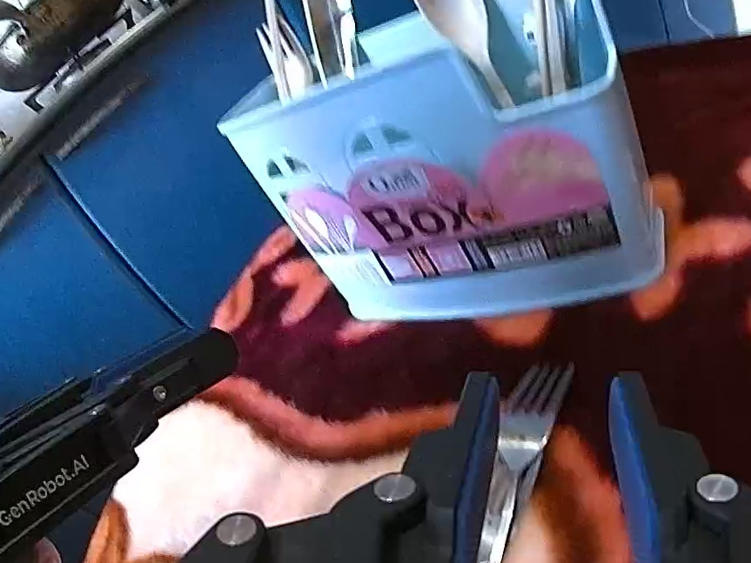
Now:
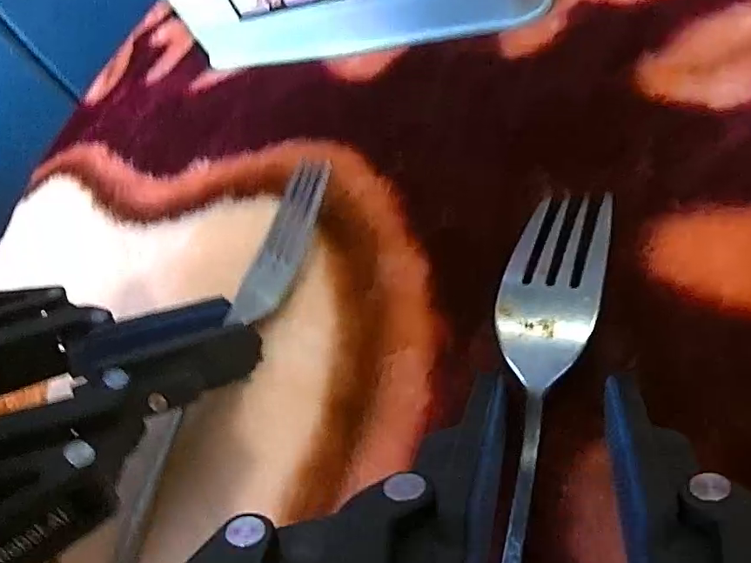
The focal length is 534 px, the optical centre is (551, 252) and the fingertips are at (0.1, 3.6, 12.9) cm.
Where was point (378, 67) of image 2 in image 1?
[532, 330]
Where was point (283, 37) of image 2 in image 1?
[433, 298]
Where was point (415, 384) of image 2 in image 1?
out of view
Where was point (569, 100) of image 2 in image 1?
[703, 353]
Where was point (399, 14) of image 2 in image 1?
[544, 283]
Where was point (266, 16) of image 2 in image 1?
[418, 281]
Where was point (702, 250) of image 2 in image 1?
out of view
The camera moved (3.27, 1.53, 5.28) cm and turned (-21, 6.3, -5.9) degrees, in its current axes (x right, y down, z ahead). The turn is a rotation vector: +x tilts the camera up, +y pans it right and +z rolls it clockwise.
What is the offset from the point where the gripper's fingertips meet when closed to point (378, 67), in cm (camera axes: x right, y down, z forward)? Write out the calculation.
Match in image 1: (532, 330)
Lens distortion: too large to triangulate
Depth by eye ≈ 19.2 cm
Right of the camera ≈ -6.8 cm
Down from the camera ≈ -7.3 cm
Offset = (right, down, depth) - fingertips = (-6.8, -7.3, 19.2) - (0.1, 3.6, 12.9) = (-6.9, -10.9, 6.3) cm
Would closing now pinch that exact spot? no
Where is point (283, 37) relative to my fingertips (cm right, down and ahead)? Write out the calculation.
Match in image 1: (433, 298)
Lens distortion: too large to triangulate
Depth by eye ≈ 20.5 cm
Right of the camera ≈ -12.1 cm
Down from the camera ≈ -9.7 cm
Offset = (right, down, depth) - fingertips = (-12.1, -9.7, 20.5) - (0.1, 3.6, 12.9) = (-12.2, -13.3, 7.6) cm
Would closing now pinch that exact spot? no
